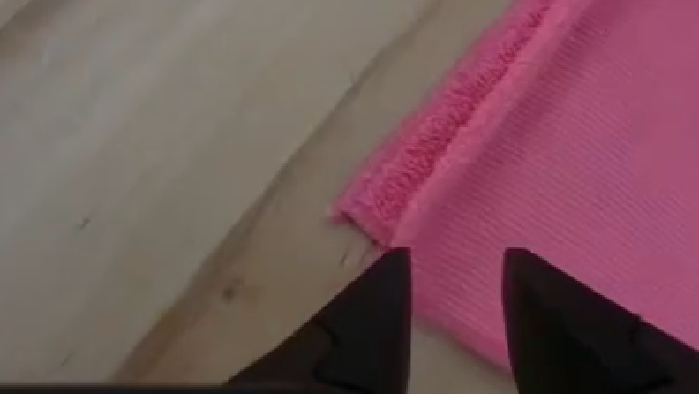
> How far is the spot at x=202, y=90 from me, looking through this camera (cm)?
15.5 cm
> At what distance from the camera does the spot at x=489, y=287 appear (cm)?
14.8 cm
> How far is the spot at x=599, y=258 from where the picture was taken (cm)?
14.8 cm
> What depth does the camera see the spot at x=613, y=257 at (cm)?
14.9 cm
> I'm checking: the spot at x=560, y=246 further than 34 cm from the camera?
no
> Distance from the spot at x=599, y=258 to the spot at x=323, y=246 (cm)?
7.4 cm
